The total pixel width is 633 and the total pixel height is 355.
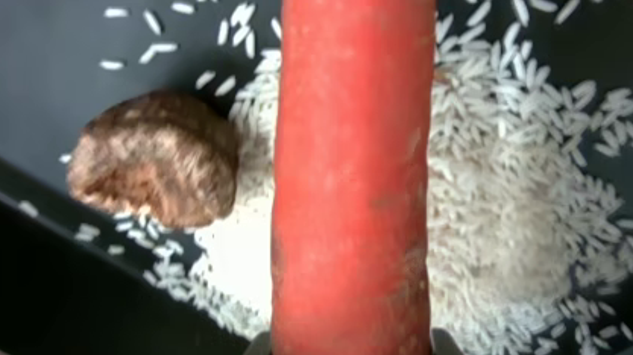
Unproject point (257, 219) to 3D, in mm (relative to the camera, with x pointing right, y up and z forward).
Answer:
(-18, -13, 154)

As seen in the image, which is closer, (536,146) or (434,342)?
(434,342)

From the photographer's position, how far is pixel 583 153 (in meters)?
0.121

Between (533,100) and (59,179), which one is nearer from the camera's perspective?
(533,100)

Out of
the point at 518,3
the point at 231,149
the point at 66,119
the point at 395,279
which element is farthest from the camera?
the point at 66,119

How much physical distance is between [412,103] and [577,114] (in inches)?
2.65

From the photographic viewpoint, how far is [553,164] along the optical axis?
0.407ft

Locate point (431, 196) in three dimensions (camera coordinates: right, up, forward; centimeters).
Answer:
(3.2, -0.5, 13.5)

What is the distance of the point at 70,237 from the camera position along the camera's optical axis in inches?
7.04

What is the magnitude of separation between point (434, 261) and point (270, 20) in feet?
0.274

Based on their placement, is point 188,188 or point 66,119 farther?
point 66,119

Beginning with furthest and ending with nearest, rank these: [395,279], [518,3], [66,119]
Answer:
[66,119], [518,3], [395,279]

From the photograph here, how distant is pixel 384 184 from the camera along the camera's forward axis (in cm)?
7.0

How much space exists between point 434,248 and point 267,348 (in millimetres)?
75

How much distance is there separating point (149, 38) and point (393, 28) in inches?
3.30

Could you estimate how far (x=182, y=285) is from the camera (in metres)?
0.180

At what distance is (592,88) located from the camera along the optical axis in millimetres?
112

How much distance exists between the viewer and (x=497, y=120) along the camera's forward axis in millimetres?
121

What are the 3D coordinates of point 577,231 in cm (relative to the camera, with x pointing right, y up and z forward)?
(7.4, -1.5, 13.3)

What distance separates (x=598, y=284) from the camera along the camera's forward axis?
0.142 meters

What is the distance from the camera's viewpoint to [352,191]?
0.227 ft

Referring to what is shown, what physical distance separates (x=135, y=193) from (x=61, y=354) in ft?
0.247
